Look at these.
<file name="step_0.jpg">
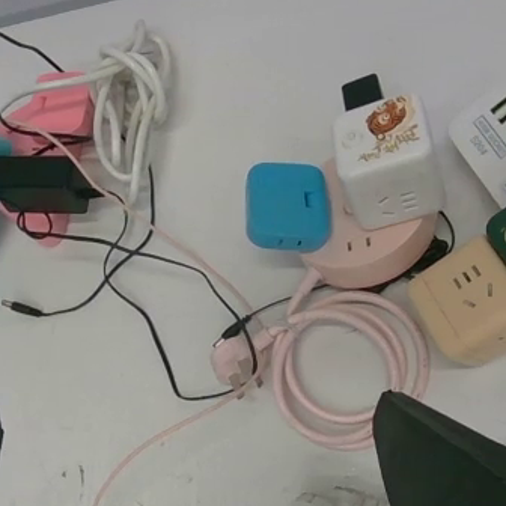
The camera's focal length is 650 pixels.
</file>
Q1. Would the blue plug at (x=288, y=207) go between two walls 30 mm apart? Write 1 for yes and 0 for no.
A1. 0

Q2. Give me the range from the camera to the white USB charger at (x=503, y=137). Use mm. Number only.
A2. 417

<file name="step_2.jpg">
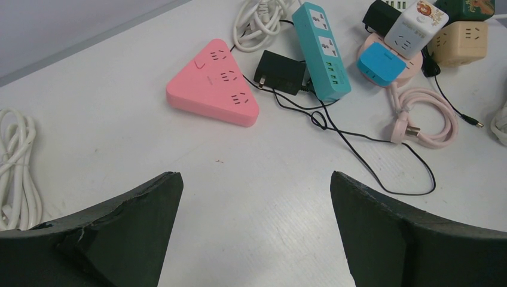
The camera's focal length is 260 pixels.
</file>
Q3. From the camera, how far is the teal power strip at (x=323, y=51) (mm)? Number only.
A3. 395

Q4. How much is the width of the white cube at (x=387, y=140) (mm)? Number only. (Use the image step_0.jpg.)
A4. 55

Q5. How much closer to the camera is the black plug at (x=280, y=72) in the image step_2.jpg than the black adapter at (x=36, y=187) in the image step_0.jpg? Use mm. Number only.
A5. 115

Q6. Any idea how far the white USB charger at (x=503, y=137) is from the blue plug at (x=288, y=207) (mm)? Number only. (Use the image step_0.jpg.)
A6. 144

